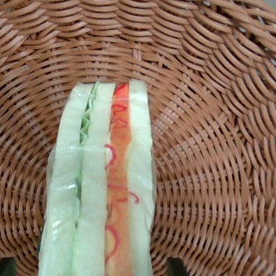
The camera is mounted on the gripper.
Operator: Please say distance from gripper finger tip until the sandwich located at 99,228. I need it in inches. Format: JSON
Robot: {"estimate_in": 1.6}
